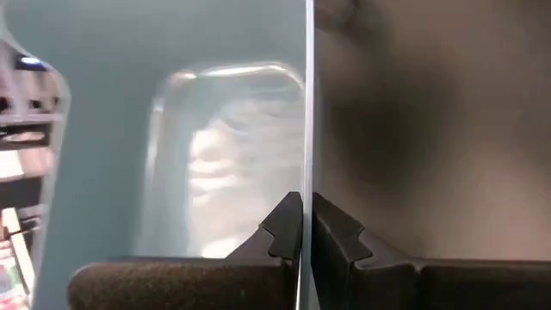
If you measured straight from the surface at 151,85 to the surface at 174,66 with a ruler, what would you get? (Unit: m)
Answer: approx 0.025 meters
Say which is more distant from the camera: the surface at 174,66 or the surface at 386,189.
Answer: The surface at 386,189 lies farther out.
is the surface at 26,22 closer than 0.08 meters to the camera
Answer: No
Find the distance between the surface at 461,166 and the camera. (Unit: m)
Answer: Its depth is about 0.251 meters.
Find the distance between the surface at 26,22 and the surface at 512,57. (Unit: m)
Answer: They're about 0.335 meters apart.
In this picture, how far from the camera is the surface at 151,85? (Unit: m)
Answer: Roughly 0.226 meters.
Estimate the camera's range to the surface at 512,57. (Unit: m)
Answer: Maybe 0.220 meters.
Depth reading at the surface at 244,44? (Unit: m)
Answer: 0.204 meters, roughly.
